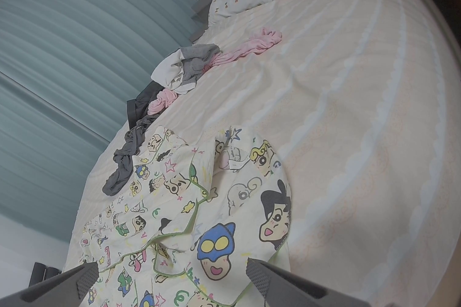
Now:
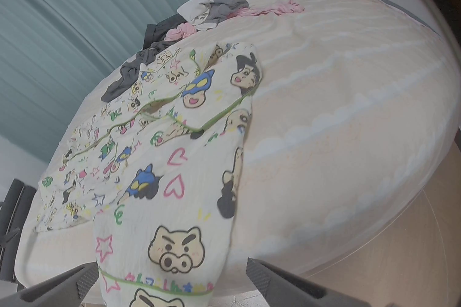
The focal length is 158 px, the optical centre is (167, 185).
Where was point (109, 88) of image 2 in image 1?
[108, 183]
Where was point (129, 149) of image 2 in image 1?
[151, 297]
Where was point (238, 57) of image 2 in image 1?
[263, 196]
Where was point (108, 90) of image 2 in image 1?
[108, 186]
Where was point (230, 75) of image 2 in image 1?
[257, 228]
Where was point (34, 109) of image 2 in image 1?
[41, 192]
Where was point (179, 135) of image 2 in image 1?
out of view
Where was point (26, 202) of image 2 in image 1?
hidden
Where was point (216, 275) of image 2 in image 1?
out of view
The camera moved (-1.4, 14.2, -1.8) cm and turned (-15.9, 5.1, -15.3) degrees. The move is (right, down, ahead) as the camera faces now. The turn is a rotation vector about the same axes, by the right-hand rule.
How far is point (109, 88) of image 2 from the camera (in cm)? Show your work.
Same point in image 1: (108, 183)
Lens distortion: too large to triangulate
Depth by eye: about 48.5 cm
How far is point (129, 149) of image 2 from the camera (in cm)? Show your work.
Same point in image 1: (151, 297)
Lens distortion: too large to triangulate
Depth by eye: about 23.9 cm
